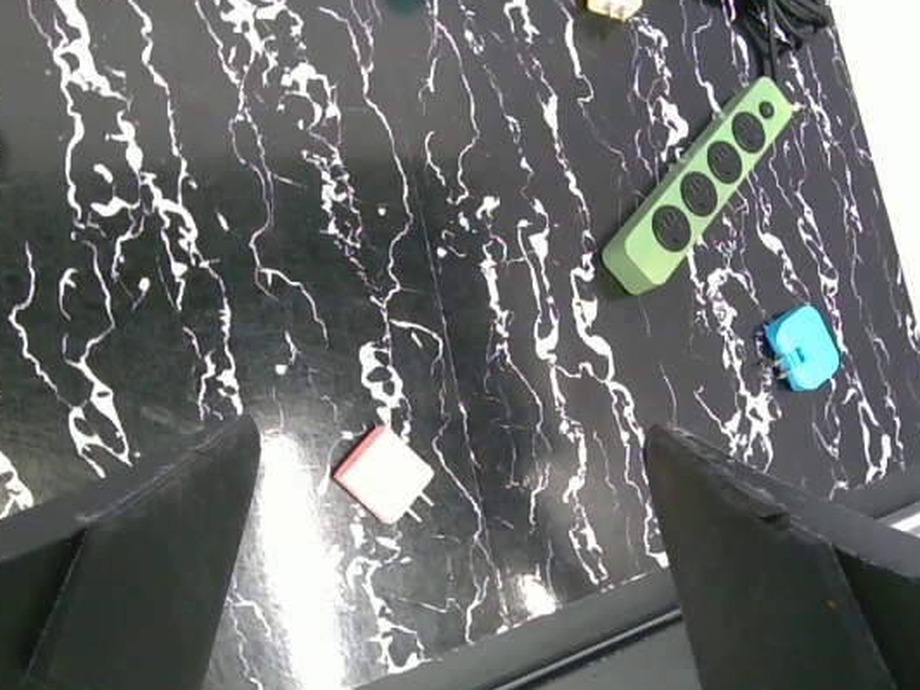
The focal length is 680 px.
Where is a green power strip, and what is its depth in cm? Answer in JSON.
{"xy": [649, 248], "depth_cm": 50.4}
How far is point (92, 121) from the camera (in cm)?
38.4
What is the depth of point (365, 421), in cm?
42.5
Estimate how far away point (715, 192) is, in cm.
54.0
